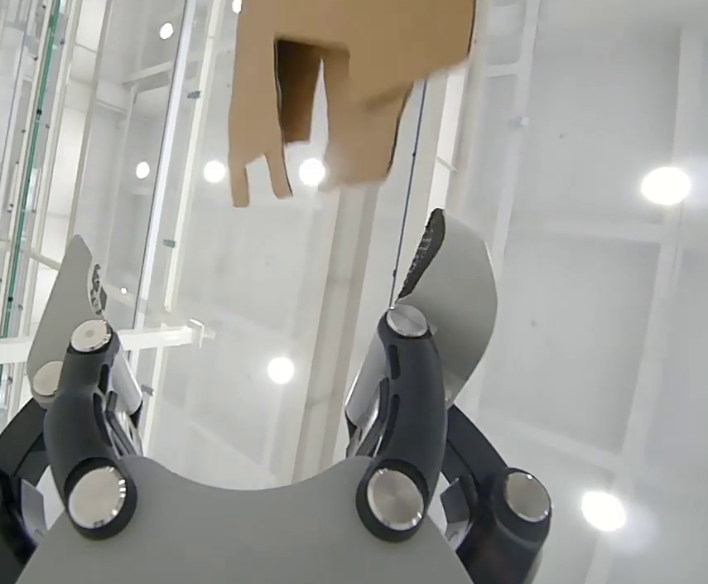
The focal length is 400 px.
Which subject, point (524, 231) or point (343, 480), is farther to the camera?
point (524, 231)

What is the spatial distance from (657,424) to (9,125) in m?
7.66

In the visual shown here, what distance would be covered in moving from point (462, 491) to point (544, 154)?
4.15 meters

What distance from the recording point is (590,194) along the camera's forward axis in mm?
3562

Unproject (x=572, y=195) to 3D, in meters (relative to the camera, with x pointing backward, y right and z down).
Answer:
(-3.635, 1.824, -0.819)

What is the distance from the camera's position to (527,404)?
409.4 centimetres

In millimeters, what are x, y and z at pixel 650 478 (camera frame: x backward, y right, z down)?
(-3648, 2284, 1440)

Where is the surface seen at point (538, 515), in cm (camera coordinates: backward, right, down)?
(-8.5, 3.3, 4.0)

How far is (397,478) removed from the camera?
0.07 meters

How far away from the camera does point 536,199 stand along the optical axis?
3787 millimetres

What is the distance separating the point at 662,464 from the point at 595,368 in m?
0.82

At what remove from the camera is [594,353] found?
373.2 centimetres

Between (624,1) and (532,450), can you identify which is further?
(532,450)

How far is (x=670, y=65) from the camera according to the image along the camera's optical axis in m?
3.06

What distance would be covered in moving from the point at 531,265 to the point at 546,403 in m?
1.21

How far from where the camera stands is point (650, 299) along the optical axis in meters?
3.46

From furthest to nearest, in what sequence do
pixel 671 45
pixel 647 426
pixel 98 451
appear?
pixel 647 426
pixel 671 45
pixel 98 451

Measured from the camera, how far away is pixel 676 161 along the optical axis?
3199 mm

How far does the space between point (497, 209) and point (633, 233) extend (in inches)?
41.65

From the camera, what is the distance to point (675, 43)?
9.863ft

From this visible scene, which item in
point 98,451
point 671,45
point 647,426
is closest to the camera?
point 98,451

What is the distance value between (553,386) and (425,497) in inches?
168.75

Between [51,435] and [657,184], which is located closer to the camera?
[51,435]
